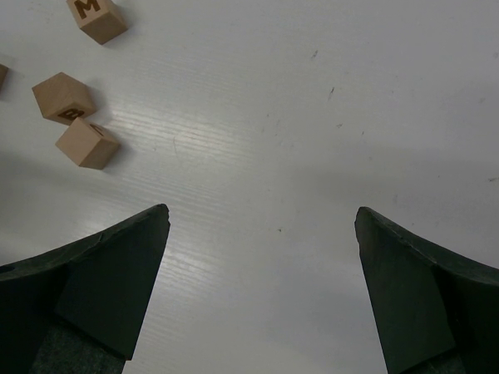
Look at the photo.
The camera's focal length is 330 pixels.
Prompt: If you pull the wood block seen at [96, 16] toward the centre of the photo, on which side of it are you, right or left?
Response: Right

Prompt: Would it be wrong to say the gripper is to the right of the plain block seen at [63, 99] in the wrist camera image?
Response: No

Prompt: In the unaltered camera image, is the plain block seen at [63, 99] to the left or right of the gripper?
Response: Left

